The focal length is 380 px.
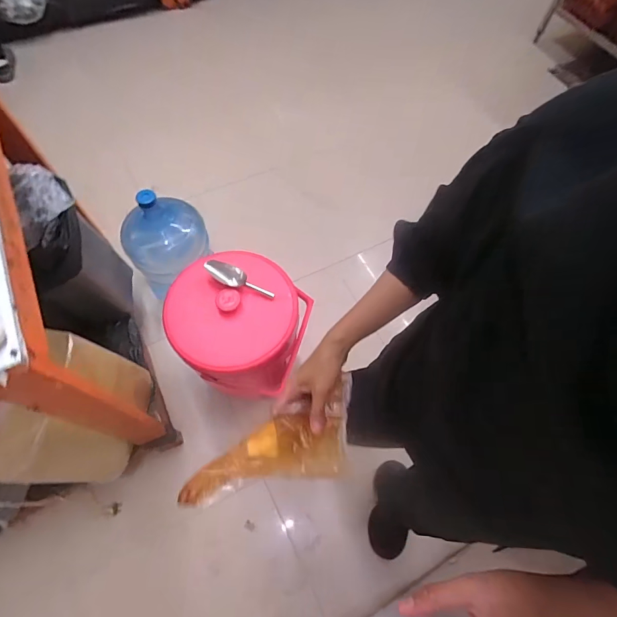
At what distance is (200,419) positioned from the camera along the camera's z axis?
126.3 centimetres

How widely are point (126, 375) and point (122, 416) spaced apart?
221 millimetres

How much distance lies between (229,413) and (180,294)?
56.6cm

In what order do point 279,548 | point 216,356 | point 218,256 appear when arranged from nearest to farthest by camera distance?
point 216,356
point 218,256
point 279,548

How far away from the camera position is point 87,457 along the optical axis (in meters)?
0.89

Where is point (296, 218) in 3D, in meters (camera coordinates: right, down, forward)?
(-0.073, -0.562, 2.373)

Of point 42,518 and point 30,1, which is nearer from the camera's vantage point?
point 42,518

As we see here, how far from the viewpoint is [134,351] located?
118.9 cm

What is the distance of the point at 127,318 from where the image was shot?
1.22 meters

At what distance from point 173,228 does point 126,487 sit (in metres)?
0.78

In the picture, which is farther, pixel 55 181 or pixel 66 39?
pixel 66 39

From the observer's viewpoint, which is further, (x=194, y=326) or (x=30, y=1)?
(x=30, y=1)

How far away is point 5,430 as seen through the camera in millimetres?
740

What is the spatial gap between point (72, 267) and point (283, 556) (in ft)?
3.23

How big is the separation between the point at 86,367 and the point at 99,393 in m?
0.21

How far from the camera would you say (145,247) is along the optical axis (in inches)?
44.56

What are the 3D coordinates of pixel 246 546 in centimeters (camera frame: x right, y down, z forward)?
(-17.7, 68.1, 108.8)

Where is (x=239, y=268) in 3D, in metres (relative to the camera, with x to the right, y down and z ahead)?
(-0.174, -0.100, 0.954)

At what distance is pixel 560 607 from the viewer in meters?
0.27

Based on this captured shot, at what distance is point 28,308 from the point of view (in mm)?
587

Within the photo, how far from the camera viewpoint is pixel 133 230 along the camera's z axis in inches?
43.76

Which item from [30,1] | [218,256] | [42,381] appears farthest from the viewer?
[30,1]

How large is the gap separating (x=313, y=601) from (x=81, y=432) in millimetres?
764
